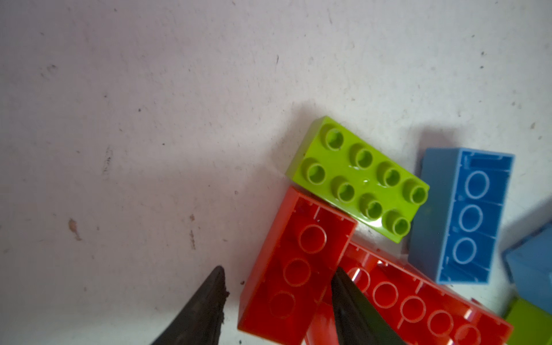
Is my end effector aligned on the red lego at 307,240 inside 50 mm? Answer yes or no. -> yes
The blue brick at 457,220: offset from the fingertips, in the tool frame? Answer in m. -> right 0.092, up 0.022 and forward 0.014
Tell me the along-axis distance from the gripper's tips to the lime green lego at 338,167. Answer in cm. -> 1.8
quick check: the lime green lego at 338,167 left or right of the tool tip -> right
